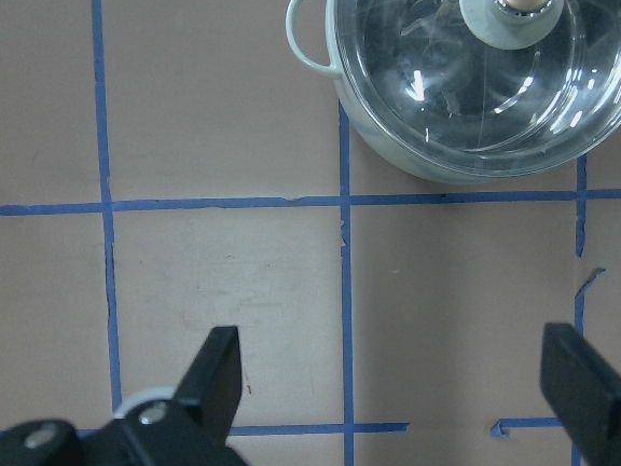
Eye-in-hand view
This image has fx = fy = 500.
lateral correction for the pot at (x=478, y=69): Right.
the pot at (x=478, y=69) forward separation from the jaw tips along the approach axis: 10.6 inches.
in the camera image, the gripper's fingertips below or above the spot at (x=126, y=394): Above.
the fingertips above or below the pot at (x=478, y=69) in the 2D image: Below.
